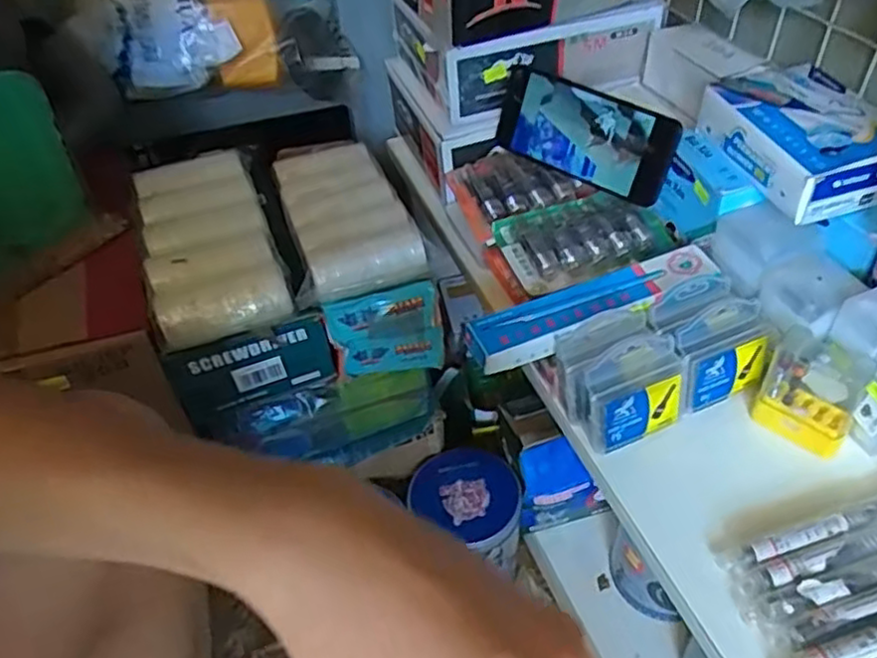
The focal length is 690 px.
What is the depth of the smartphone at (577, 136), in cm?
60.2
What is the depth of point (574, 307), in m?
0.511
